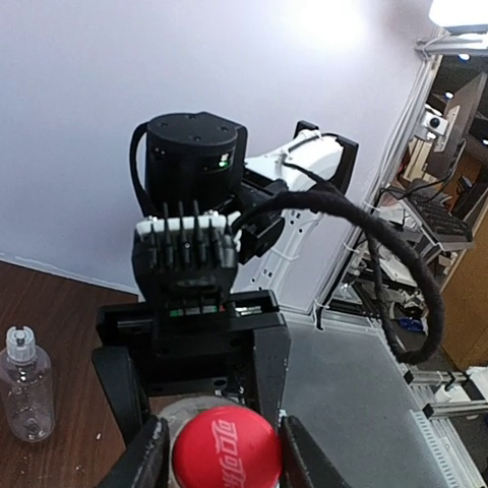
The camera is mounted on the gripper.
### Would the white cap at column 20, row 340 need a longer hook than the red cap at column 228, row 447 to pull it in to the camera?
yes

### Scanning the image column by column from left to right, which do you reach first, the red cap at column 228, row 447 or the small slim bottle at column 22, row 363?
the small slim bottle

### If the red cap at column 228, row 447 tows the white cap at column 20, row 340 behind it, which way is the pair heading in the image, left or right?
right

### If I rotate the picture 270 degrees clockwise, is the gripper above or below the white cap at column 20, row 340?
above

